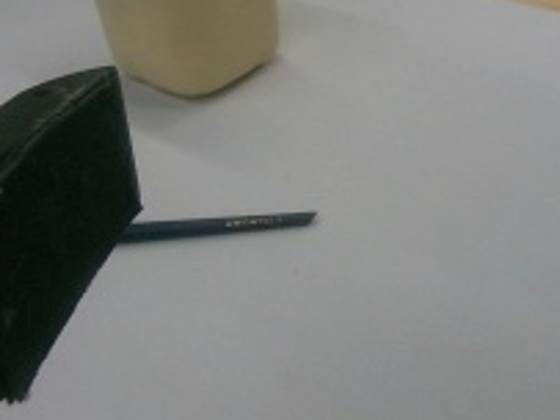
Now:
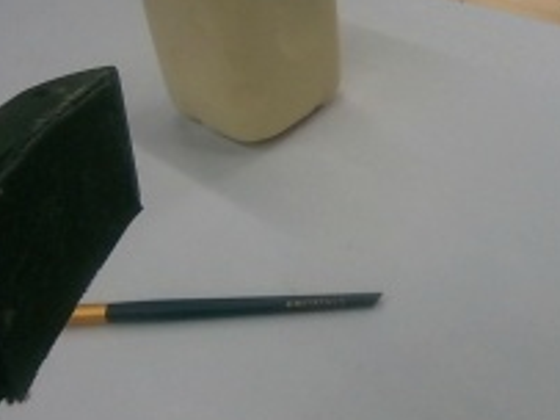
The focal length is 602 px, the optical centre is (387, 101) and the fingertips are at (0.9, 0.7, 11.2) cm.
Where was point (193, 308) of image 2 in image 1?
[138, 230]
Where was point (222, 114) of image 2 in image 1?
[163, 70]
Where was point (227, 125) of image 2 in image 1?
[169, 81]
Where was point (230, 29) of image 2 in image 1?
out of view
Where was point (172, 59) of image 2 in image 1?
[113, 16]
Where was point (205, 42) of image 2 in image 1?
out of view
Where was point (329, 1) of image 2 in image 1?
out of view
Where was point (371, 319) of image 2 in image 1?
[305, 235]
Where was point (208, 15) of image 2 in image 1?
out of view
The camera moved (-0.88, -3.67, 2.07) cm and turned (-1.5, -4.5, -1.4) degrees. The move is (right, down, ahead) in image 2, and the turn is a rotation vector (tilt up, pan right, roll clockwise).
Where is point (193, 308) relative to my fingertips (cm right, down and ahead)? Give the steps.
Match in image 1: (138, 230)
Lens distortion: small
Without the rotation = (138, 230) rotated by (1.5, 4.5, 1.4) degrees = (190, 205)
Shift in y = 205 - 308 = -103 px
Pixels from centre = 205 - 101 = 104 px
Depth = (focal length * move down - pixels from centre * move ahead) / shift = (602 * (-3.67) - 104 * 2.07) / (-103) = (-2209.34 - 215.28) / (-103) = -2424.62 / (-103) = 23.5 cm
Right of the camera = (x - centre x) * depth / focal length = (193 - 387) * 23.5 / 602 = -7.6 cm
Down from the camera = (y - centre y) * depth / focal length = (308 - 101) * 23.5 / 602 = 8.1 cm
Offset = (right, down, depth) - fingertips = (-7.6, 8.1, 23.5) - (0.9, 0.7, 11.2) = (-8.5, 7.4, 12.3) cm
Between the fingers? no
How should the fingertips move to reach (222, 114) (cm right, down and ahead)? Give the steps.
Match in image 1: (163, 70)
Lens distortion: small
Without the rotation = (163, 70) rotated by (1.5, 4.5, 1.4) degrees = (216, 50)
Shift in y = 50 - 114 = -64 px
Pixels from centre = 50 - 101 = -51 px
Depth = (focal length * move down - pixels from centre * move ahead) / shift = (602 * (-3.67) - (-51) * 2.07) / (-64) = (-2209.34 - (-105.57)) / (-64) = -2103.77 / (-64) = 32.9 cm
Right of the camera = (x - centre x) * depth / focal length = (222 - 387) * 32.9 / 602 = -9.0 cm
Down from the camera = (y - centre y) * depth / focal length = (114 - 101) * 32.9 / 602 = 0.7 cm
Offset = (right, down, depth) - fingertips = (-9.0, 0.7, 32.9) - (0.9, 0.7, 11.2) = (-9.9, 0.0, 21.7) cm
Between the fingers? no
